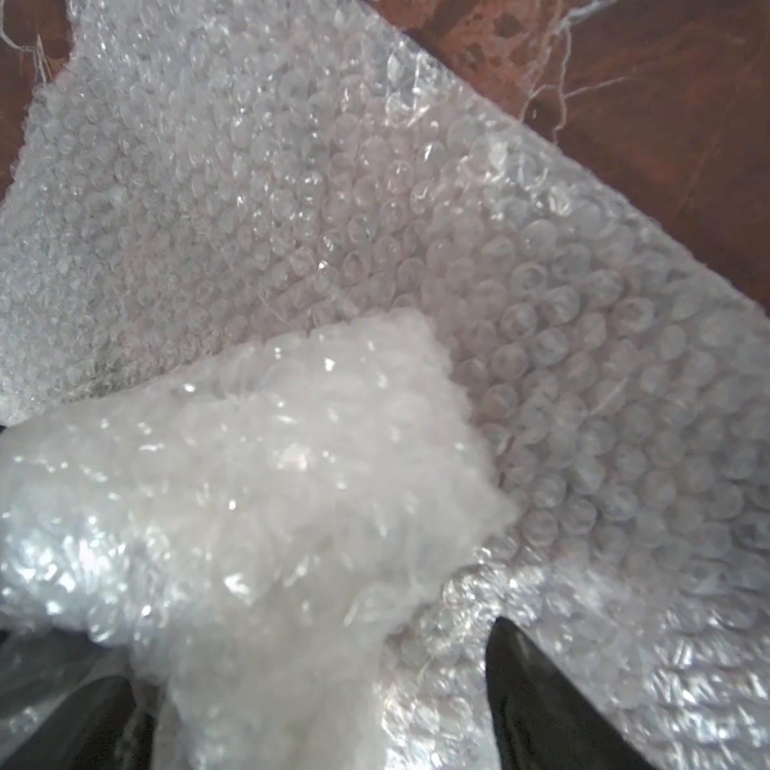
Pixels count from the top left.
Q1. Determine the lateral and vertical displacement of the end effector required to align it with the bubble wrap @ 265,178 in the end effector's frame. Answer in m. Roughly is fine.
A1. 0.02 meters left and 0.08 meters up

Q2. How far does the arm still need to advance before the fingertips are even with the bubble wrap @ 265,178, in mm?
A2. 114 millimeters

